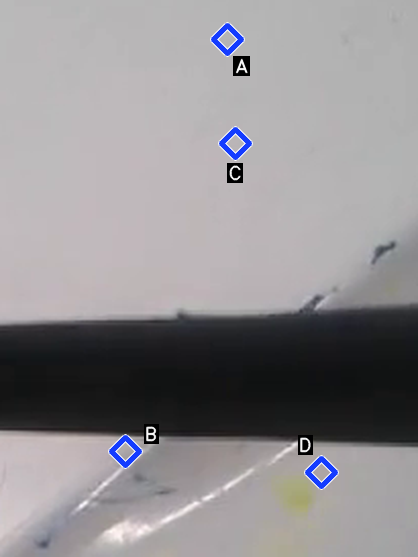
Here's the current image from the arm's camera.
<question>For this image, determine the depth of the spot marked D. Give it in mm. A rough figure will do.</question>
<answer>165</answer>
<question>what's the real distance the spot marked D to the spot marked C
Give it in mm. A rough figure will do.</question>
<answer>91</answer>
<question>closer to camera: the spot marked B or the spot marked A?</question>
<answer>spot marked B</answer>
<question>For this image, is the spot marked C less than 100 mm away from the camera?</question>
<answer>no</answer>
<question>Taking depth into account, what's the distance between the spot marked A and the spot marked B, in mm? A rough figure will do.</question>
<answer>113</answer>
